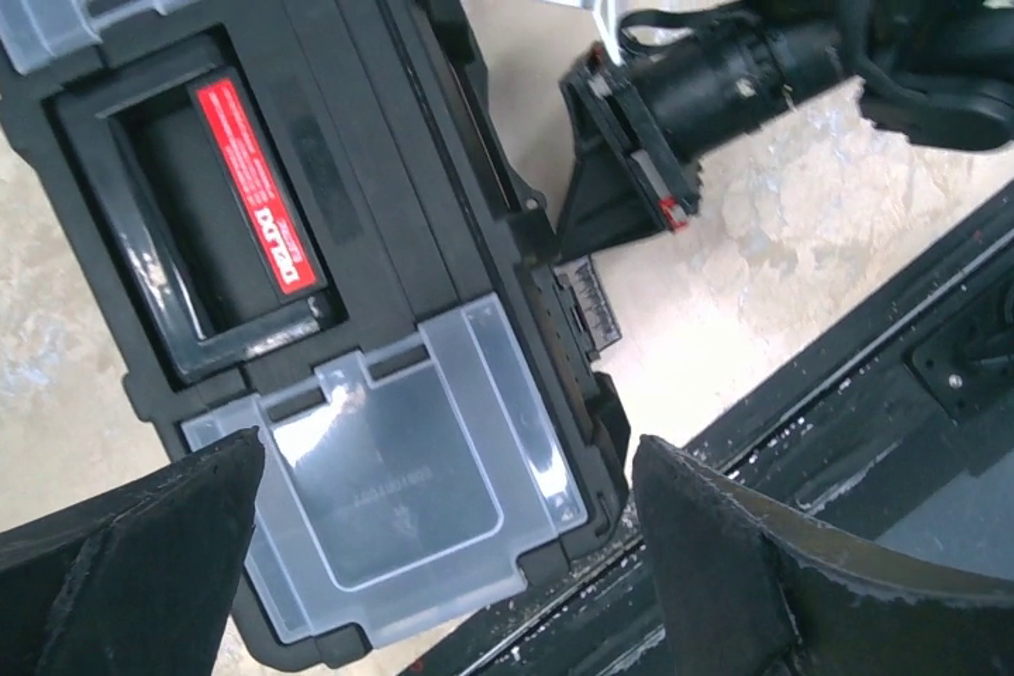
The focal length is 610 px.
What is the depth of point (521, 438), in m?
0.249
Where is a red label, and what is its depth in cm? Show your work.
Position in the image: (262, 197)
Opposite edges: (213, 84), (300, 290)
Apparent size = √((300 − 213)² + (290 − 84)²) = 224 px
Actual size ≈ 8.7 cm
Distance from the camera = focal length × actual size ÷ apparent size = 610 × 8.7 ÷ 224 = 23.7 cm
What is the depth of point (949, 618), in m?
0.049
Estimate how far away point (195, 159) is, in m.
0.245
